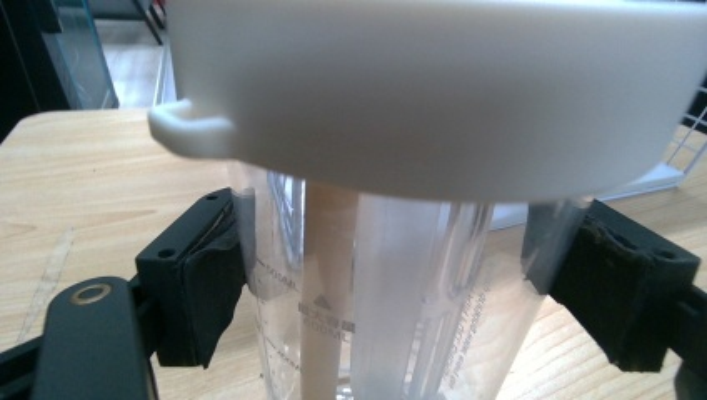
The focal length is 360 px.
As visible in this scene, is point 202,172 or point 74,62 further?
point 74,62

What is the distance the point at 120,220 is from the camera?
251 mm

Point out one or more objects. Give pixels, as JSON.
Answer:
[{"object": "clear cup", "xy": [376, 292]}]

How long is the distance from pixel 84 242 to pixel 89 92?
1459 millimetres

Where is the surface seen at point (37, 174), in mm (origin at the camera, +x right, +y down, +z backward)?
(-249, -21, -283)

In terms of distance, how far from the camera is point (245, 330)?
0.656 ft

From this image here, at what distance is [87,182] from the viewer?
0.922 feet

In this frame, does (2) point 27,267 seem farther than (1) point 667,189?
No

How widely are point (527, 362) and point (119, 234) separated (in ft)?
0.866

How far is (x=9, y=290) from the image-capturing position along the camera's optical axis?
0.199m

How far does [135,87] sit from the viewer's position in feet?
6.962

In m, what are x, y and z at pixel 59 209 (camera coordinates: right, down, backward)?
(-0.209, 0.006, -0.254)

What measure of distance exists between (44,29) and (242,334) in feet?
4.228

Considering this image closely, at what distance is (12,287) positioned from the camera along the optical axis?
20.0 cm

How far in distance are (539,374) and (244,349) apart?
15.6cm

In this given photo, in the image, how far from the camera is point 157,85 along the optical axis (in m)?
2.180

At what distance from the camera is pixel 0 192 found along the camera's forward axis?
263 millimetres

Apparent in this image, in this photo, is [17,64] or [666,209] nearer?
[666,209]
